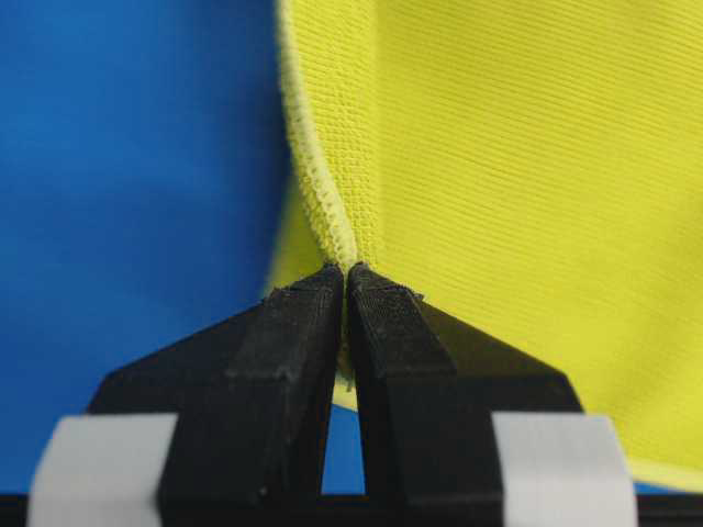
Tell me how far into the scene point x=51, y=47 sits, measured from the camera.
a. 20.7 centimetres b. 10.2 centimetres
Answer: a
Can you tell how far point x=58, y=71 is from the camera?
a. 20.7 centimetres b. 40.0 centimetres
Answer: a
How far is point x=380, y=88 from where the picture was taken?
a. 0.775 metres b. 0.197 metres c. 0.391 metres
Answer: b
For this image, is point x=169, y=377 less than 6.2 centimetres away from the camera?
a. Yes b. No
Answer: b
